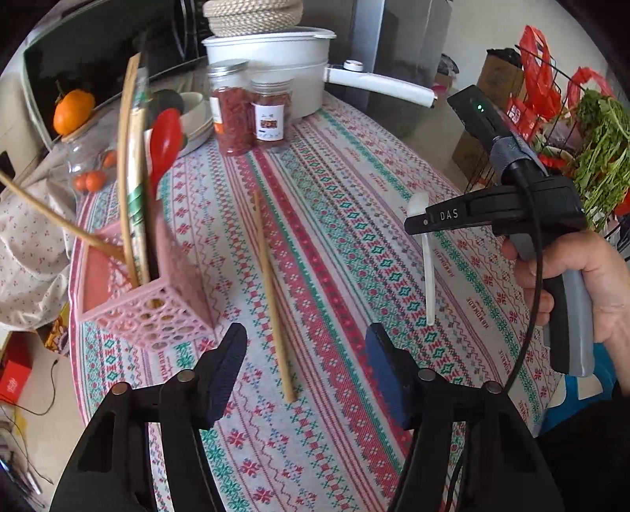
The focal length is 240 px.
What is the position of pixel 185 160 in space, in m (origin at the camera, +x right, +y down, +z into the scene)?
(-0.196, -0.168, 0.325)

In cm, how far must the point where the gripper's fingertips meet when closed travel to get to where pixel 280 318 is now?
8.4

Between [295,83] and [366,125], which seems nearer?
[295,83]

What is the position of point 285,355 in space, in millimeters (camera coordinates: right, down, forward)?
(-19, 74, 189)

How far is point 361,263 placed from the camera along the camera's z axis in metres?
0.24

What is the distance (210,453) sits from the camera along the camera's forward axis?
14.2 cm

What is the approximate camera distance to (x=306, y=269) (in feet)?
0.78

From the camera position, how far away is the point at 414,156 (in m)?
0.36

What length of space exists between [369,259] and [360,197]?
3.68 inches

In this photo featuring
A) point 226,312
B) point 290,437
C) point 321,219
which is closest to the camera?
point 290,437

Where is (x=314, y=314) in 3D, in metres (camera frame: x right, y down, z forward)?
(0.005, 0.043, 0.213)

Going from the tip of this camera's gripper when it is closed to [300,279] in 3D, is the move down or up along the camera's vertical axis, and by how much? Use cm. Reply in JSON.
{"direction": "up", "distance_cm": 2.2}

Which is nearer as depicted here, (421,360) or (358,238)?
(421,360)

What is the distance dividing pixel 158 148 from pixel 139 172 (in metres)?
0.03

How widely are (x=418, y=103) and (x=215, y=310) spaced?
466mm

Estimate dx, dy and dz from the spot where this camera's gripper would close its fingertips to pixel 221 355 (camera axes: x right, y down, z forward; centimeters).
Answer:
(-3.4, 0.0, -4.4)

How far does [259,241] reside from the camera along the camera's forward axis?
248 mm

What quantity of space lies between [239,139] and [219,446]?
0.37 meters

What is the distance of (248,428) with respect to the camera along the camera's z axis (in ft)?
0.52

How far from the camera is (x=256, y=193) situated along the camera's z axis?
28.6 centimetres

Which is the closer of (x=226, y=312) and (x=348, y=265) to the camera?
(x=226, y=312)

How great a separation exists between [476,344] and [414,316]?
0.259ft

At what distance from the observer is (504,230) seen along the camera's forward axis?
11.0cm

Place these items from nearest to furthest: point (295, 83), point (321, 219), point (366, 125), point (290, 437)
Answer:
point (290, 437), point (321, 219), point (295, 83), point (366, 125)

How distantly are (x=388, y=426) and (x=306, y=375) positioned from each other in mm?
84

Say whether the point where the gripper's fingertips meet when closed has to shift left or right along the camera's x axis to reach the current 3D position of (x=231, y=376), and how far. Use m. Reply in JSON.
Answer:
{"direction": "left", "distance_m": 0.031}

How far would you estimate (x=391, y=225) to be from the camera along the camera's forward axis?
0.27m
